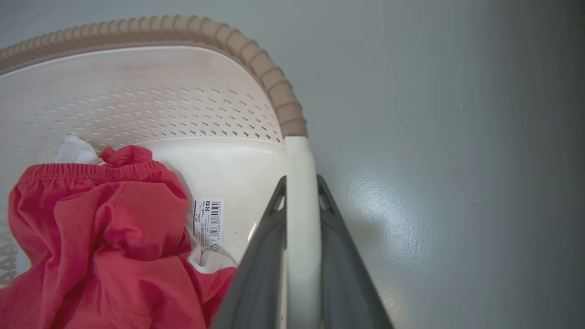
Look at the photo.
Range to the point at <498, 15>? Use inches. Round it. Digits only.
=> 9
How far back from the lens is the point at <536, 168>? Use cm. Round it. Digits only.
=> 18
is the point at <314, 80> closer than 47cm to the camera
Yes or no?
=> Yes.
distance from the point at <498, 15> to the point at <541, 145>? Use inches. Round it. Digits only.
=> 6
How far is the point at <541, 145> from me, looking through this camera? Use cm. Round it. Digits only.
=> 17
